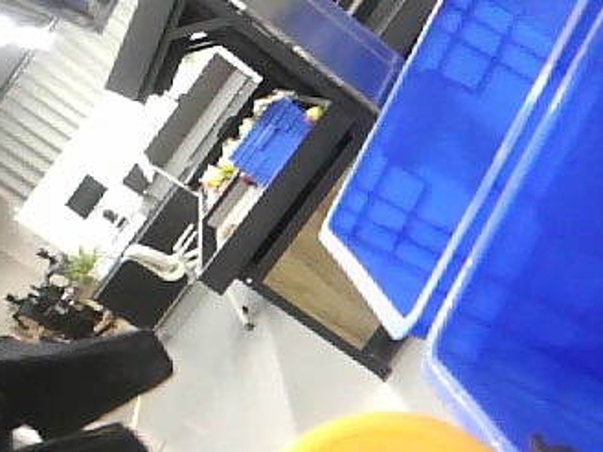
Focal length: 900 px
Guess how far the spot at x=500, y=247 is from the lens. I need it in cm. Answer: Close to 52.4 centimetres.
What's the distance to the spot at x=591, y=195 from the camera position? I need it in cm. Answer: Maybe 52.6 centimetres.
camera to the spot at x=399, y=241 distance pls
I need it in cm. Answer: Roughly 99.4 centimetres.
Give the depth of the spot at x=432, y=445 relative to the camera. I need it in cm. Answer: Depth: 10.6 centimetres.
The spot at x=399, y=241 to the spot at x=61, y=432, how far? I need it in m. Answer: Straight line: 0.624 metres.
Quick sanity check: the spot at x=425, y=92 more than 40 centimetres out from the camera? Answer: yes
